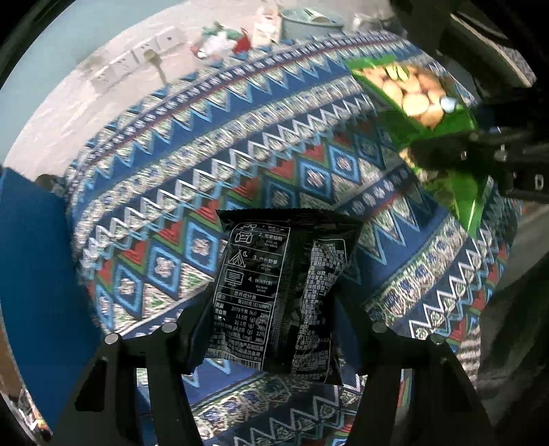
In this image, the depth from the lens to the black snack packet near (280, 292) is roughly 4 inches.
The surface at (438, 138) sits 3 inches from the camera.
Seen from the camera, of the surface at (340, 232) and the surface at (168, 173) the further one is the surface at (168, 173).
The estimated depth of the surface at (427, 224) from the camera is 6 inches.
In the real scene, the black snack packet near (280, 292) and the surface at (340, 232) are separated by 2 inches, point to point.
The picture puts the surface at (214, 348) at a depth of 4 inches.
